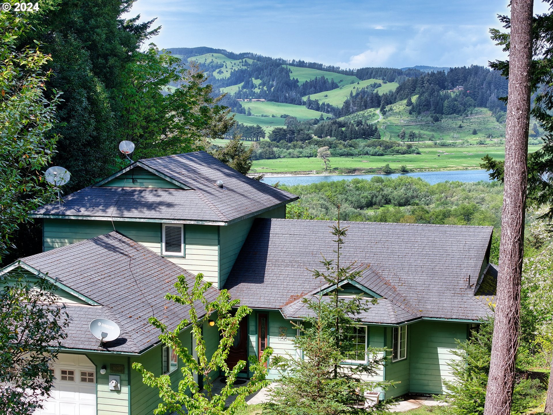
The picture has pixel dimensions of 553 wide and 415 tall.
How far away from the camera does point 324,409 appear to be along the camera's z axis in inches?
386

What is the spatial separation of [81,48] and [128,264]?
17.4 meters

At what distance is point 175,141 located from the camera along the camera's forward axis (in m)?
34.9

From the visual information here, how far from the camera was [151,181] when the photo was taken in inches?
710

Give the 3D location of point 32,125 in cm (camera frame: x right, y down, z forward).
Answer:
(-521, -176, 1148)

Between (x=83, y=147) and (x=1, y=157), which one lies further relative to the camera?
(x=83, y=147)

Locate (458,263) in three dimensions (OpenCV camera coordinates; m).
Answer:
(5.78, 1.77, 17.08)

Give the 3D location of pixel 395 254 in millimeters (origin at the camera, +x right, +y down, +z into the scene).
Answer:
(3922, 1536, 17719)

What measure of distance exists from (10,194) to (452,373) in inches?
413

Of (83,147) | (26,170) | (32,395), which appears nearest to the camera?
(32,395)

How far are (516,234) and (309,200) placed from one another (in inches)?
2439

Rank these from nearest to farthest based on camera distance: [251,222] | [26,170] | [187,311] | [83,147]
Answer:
[26,170] → [187,311] → [251,222] → [83,147]

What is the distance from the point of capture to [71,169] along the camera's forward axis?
24531 mm

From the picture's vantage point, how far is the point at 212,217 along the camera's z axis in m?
16.1

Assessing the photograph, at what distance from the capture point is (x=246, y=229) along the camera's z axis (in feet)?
61.6

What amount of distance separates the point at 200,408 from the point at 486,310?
10068 mm

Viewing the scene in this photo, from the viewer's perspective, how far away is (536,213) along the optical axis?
32.4 metres

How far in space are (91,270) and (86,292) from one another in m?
1.18

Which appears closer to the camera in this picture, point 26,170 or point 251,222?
point 26,170

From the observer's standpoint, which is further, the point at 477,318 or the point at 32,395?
the point at 477,318

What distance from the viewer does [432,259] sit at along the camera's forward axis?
1739 centimetres

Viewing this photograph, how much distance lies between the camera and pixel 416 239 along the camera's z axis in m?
18.0

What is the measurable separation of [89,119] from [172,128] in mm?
10287
